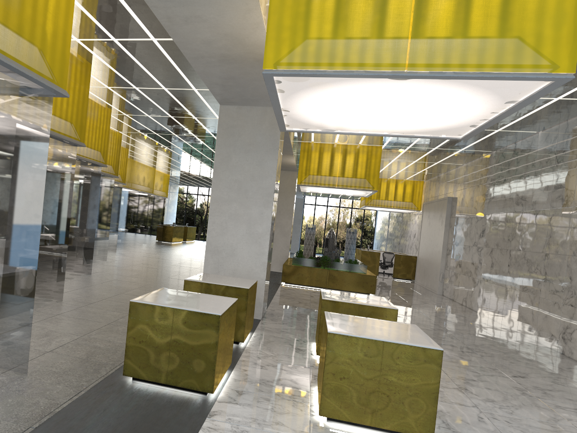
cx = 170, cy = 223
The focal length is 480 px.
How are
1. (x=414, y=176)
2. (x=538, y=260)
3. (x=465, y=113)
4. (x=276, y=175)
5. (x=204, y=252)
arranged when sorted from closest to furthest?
1. (x=465, y=113)
2. (x=276, y=175)
3. (x=538, y=260)
4. (x=414, y=176)
5. (x=204, y=252)

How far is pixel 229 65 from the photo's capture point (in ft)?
30.3

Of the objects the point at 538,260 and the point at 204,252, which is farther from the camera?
the point at 204,252

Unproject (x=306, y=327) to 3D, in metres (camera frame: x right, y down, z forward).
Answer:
(3.28, 2.53, 11.69)

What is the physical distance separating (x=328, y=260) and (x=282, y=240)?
5.39 meters

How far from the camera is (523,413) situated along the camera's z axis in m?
7.09

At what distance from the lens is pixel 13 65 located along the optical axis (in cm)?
540

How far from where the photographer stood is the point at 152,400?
617 cm

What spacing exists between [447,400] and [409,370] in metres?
2.36

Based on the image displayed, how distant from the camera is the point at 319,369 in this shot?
696 cm

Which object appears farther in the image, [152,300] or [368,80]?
[152,300]

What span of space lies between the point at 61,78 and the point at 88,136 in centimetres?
915

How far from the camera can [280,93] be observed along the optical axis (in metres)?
6.45

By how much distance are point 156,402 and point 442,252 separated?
812 inches

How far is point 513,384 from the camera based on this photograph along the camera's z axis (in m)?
8.59

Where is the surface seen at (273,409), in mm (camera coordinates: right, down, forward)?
(1308, 2412, 6248)

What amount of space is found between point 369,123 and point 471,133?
156cm

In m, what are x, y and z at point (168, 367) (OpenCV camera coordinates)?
(-0.05, 1.94, 6.50)

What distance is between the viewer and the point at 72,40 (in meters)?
10.3

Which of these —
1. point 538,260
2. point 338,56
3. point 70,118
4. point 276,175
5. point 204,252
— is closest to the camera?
point 338,56

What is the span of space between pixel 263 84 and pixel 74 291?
748 centimetres

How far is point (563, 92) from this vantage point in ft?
34.3

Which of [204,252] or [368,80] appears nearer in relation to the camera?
[368,80]
